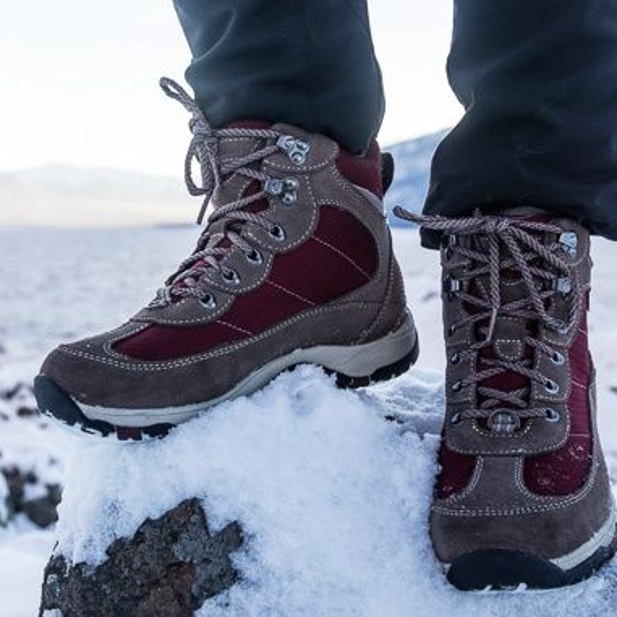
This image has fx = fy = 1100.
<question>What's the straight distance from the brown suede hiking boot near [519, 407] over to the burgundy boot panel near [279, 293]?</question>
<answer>180 mm.</answer>
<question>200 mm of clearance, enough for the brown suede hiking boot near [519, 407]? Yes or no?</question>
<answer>Yes.</answer>
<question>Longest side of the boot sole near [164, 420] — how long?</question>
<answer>260 mm.</answer>
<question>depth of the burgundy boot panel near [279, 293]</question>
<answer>764 mm.</answer>
